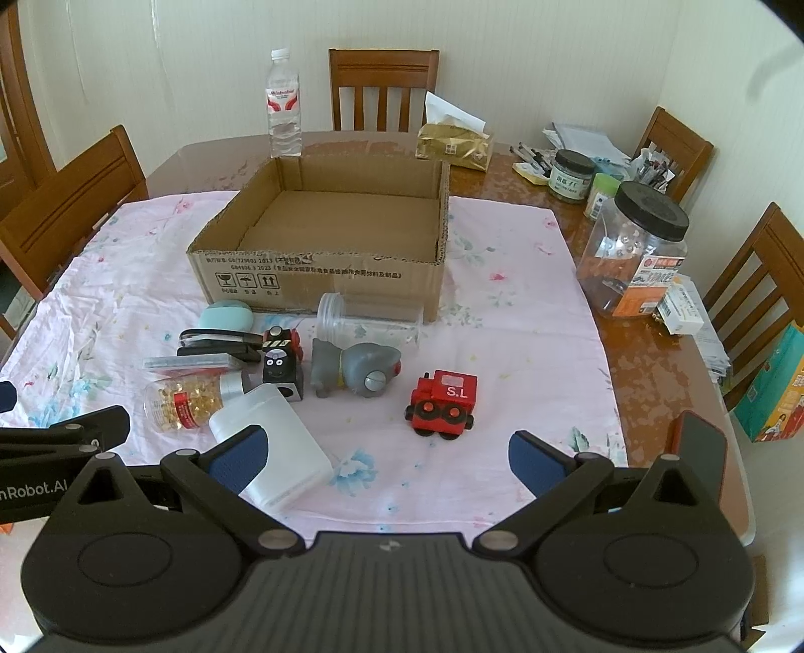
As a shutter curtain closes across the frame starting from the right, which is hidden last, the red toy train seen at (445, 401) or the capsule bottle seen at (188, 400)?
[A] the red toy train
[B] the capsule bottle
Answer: B
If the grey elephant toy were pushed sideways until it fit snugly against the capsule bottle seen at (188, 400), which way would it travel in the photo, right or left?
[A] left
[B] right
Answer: A
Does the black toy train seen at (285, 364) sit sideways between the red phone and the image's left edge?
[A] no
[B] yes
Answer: B
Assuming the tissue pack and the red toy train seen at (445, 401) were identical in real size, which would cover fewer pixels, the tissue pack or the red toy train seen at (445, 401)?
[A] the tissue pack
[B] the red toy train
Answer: A
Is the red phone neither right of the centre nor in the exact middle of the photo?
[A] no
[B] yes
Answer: A
